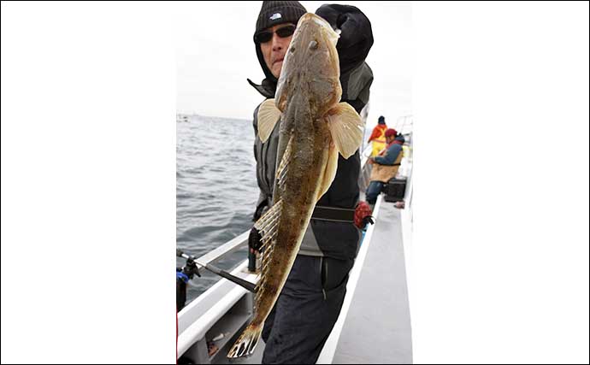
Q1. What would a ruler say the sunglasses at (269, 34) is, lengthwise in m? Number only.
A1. 0.14

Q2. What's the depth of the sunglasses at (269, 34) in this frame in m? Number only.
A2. 1.51

